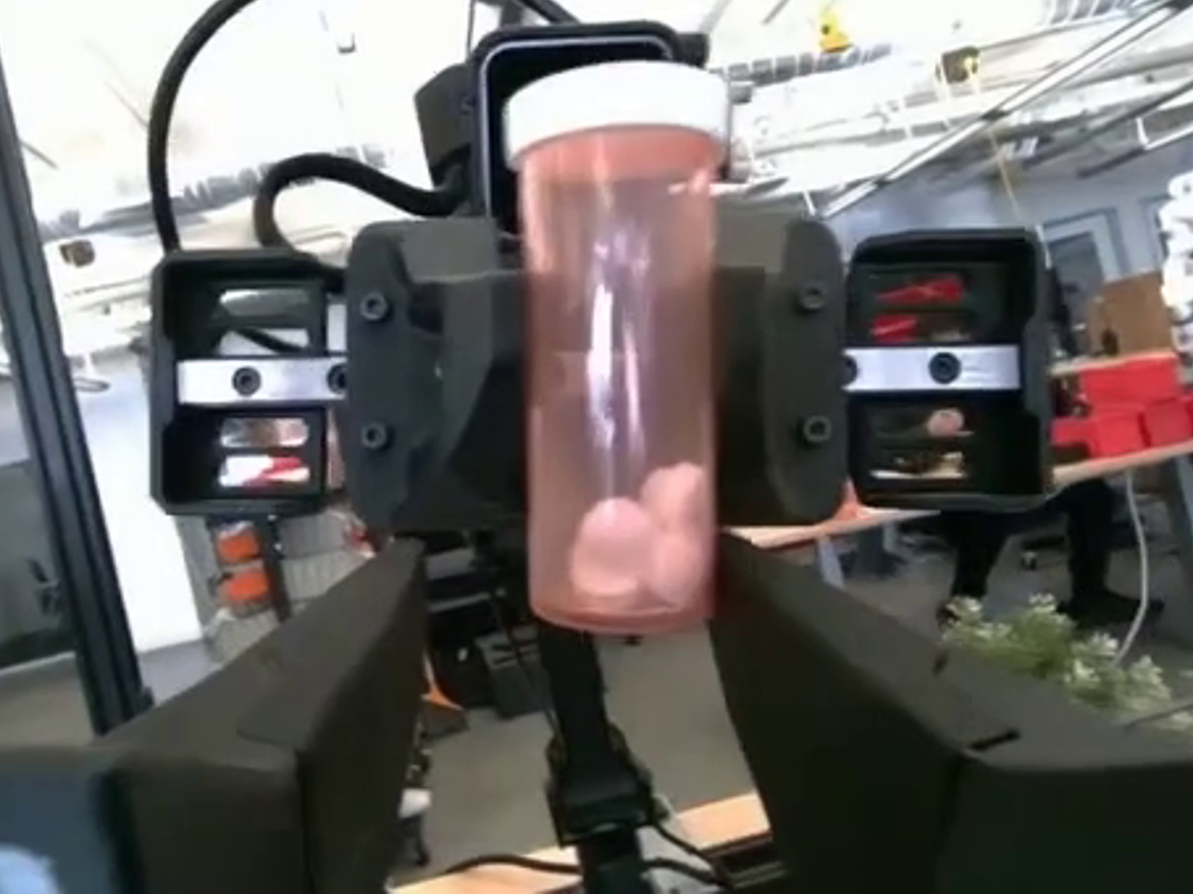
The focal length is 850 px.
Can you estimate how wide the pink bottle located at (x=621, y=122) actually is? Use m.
Maybe 0.023 meters.

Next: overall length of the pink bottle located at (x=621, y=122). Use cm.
Somewhere around 6.7 centimeters.

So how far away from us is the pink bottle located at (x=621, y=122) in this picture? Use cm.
10.0 centimeters from the camera.

